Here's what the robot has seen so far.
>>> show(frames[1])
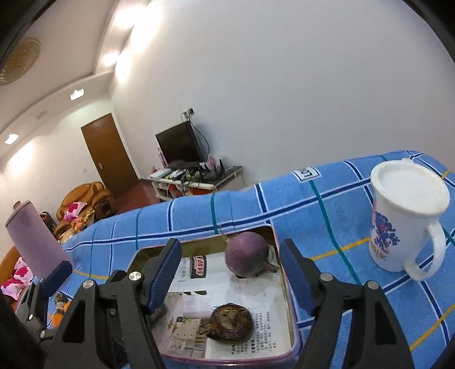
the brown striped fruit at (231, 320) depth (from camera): 5 in
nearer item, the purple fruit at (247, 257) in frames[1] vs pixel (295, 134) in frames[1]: the purple fruit at (247, 257) in frames[1]
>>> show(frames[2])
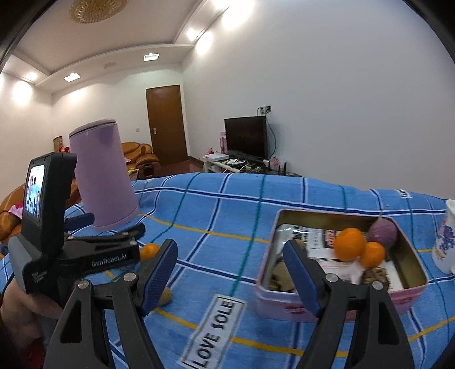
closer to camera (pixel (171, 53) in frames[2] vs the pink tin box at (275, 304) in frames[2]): the pink tin box at (275, 304) in frames[2]
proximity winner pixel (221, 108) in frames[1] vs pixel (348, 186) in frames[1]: pixel (348, 186) in frames[1]
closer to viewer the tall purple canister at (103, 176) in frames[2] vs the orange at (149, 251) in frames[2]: the orange
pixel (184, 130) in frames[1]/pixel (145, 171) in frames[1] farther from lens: pixel (145, 171) in frames[1]
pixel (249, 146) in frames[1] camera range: 55 in
